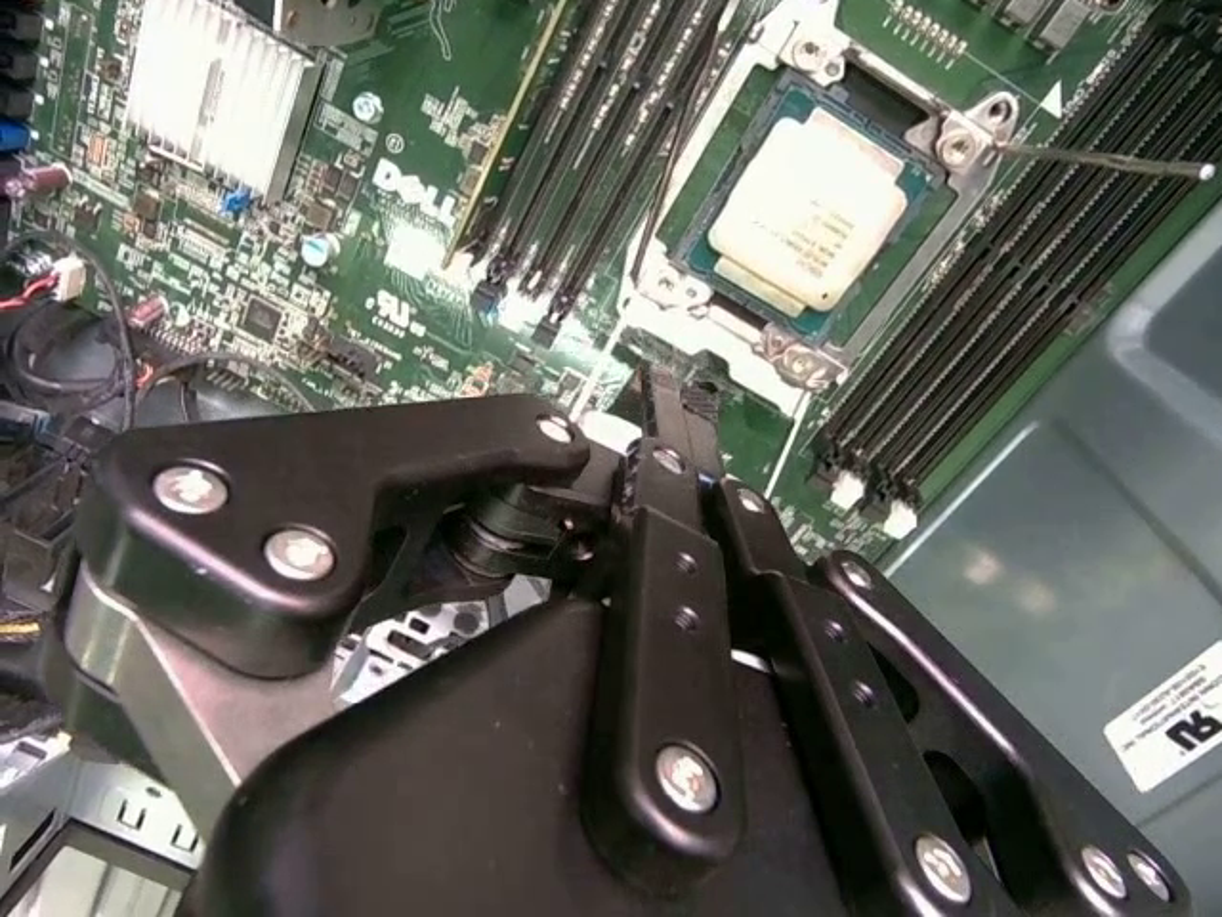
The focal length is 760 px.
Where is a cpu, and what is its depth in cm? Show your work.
Pixel: (821, 209)
Endpoints: (755, 295), (860, 136)
Size in the image = sqrt((860 - 755)**2 + (295 - 136)**2) = 191 px
Actual size ~ 4.9 cm
Depth = focal length * actual size / size in the image = 760 * 4.9 / 191 = 19.5 cm
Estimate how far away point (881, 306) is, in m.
0.22
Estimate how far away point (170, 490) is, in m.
0.07
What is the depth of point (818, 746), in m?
0.08
